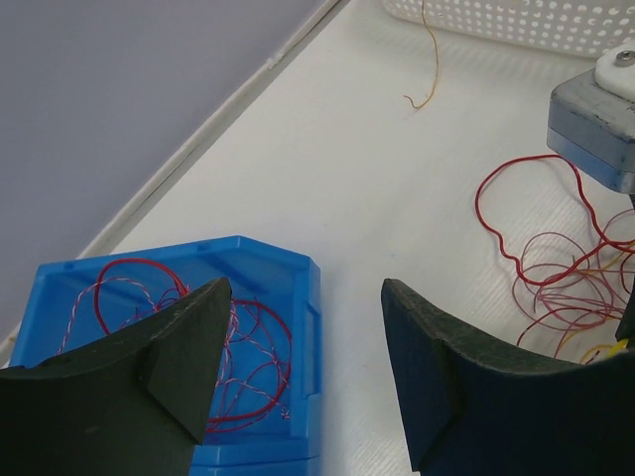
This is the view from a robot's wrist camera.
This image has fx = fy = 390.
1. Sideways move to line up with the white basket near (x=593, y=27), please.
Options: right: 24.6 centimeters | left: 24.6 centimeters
right: 24.6 centimeters
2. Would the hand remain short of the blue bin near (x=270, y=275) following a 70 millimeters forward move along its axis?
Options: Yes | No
Yes
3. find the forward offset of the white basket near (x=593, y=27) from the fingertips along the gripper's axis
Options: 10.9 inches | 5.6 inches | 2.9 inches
10.9 inches
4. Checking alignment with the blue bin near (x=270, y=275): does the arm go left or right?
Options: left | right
left
